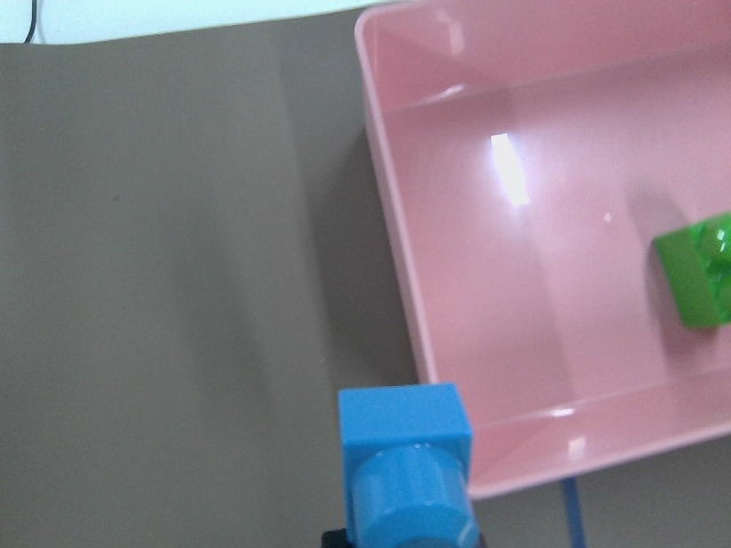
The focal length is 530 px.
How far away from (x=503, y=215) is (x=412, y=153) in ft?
0.257

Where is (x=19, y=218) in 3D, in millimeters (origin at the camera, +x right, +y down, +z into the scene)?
(-232, -39, 355)

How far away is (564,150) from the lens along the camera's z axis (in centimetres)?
39.2

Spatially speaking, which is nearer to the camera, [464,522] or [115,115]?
[464,522]

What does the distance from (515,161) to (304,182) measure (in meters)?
0.154

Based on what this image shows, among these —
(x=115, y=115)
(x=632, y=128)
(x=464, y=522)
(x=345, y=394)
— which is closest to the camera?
(x=464, y=522)

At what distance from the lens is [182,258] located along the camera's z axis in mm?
359

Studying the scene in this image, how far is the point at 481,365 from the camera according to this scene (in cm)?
36.0

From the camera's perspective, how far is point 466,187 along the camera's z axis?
1.251 ft

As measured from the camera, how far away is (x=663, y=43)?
39.0 cm

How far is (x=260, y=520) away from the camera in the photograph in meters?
0.333

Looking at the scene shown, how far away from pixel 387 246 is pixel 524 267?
9.8cm

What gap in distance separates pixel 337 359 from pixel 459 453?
0.239 m

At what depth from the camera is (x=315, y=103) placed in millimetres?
387

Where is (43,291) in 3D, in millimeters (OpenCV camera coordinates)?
(-211, 10, 347)

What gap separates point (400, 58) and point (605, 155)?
0.172 m

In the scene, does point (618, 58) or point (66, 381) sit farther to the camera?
point (618, 58)

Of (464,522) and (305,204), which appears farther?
(305,204)

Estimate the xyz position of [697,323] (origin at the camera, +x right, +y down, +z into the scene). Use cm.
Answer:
(22.8, 3.2, 36.5)

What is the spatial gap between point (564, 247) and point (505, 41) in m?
0.146

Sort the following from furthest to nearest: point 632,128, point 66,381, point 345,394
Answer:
point 632,128
point 66,381
point 345,394

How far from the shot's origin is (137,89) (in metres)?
0.378

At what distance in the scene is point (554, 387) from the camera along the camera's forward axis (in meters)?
0.362
